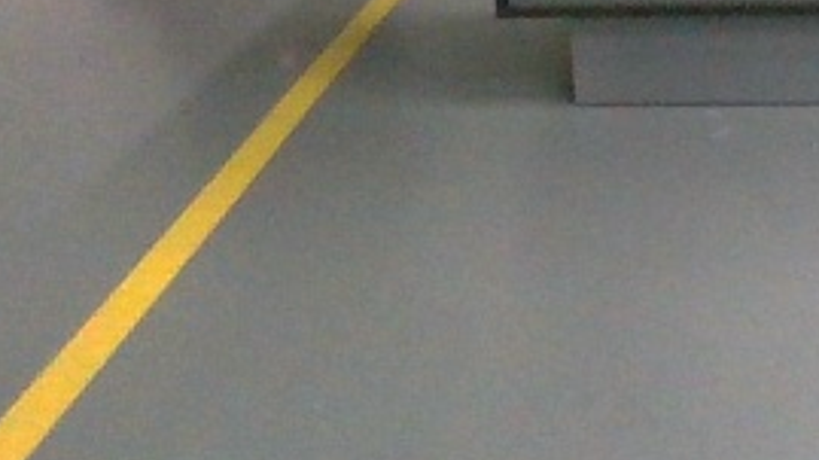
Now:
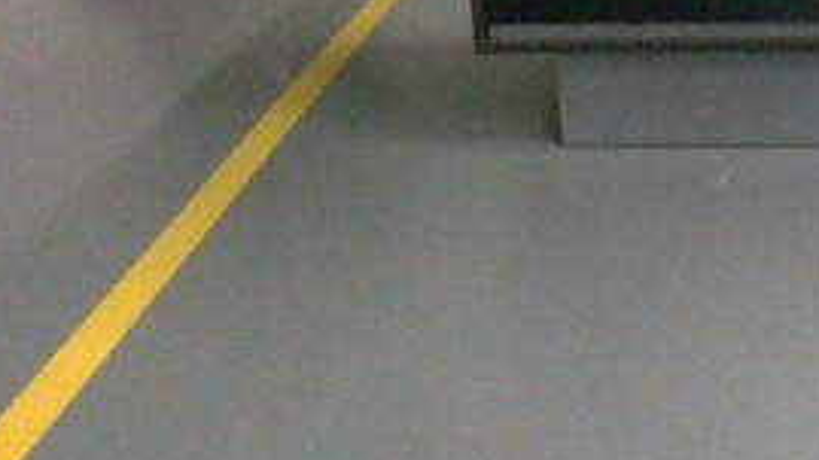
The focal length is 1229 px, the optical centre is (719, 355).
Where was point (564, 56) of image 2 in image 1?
[580, 21]
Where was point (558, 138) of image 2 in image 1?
[572, 98]
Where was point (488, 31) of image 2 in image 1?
out of view
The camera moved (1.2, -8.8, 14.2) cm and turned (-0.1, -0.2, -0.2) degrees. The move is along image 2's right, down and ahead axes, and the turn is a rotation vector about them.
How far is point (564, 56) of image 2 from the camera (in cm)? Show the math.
In image 1: (580, 21)
Lens distortion: small
Corrected for the turn = (580, 21) rotated by (0.1, 0.2, 0.2) degrees = (585, 18)
Shift in y = 18 - 56 = -38 px
Pixels from centre = 18 - 355 = -337 px
Depth = (focal length * move down - pixels from centre * move ahead) / shift = (1229 * (-8.8) - (-337) * 14.2) / (-38) = (-10815.2 - (-4785.4)) / (-38) = -6029.8 / (-38) = 158.7 cm
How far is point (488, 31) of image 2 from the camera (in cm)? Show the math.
In image 1: out of view, so can't triangulate
Depth ~ 152.8 cm
